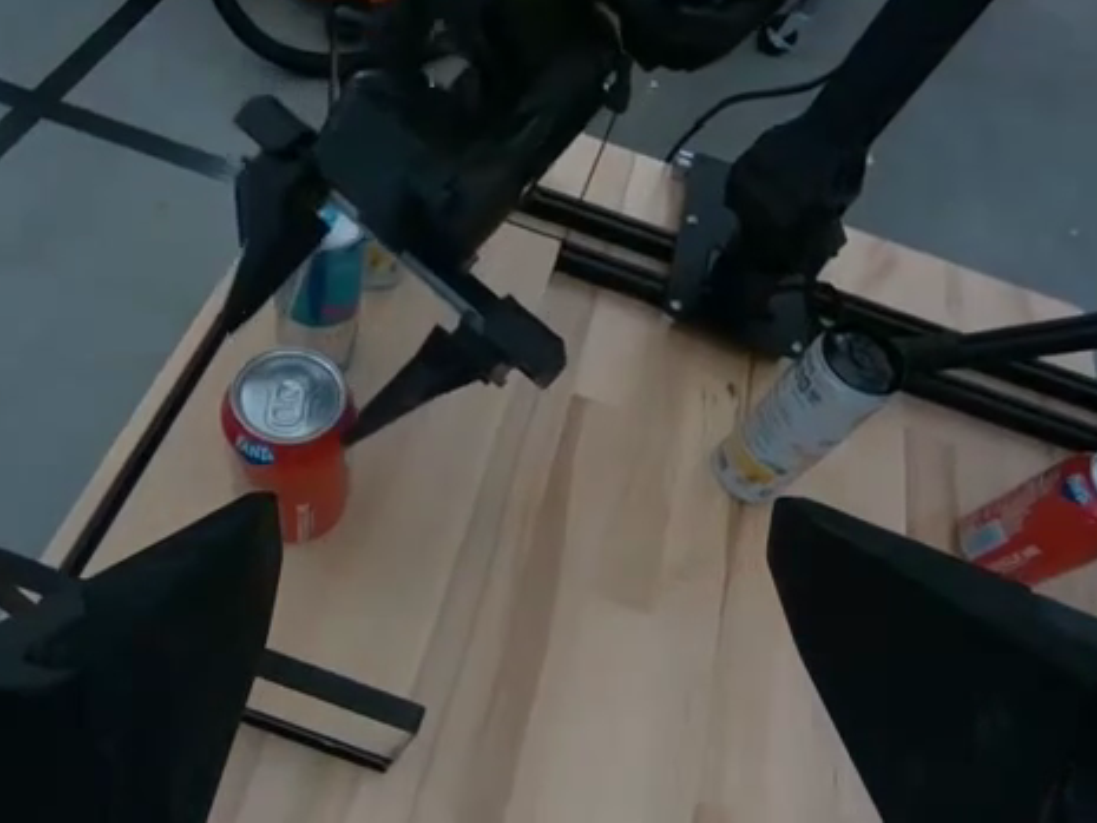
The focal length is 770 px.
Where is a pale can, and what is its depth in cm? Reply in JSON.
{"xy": [841, 383], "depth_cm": 44.7}
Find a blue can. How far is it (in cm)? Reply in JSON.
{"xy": [322, 291], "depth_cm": 43.5}
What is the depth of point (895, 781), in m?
0.08
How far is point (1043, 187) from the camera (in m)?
2.20
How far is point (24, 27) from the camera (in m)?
1.87
